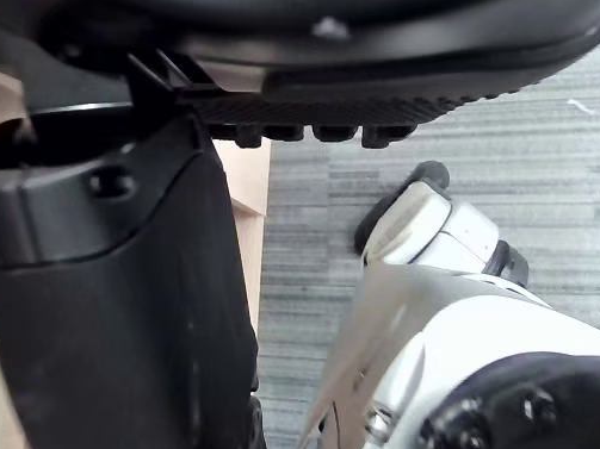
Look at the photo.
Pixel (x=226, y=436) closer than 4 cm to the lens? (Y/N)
N

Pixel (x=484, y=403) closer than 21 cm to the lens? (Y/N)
Y

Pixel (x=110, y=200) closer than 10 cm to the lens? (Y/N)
Y

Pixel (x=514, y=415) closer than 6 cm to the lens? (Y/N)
N

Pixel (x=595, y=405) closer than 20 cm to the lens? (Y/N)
Y

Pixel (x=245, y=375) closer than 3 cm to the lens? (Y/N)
N

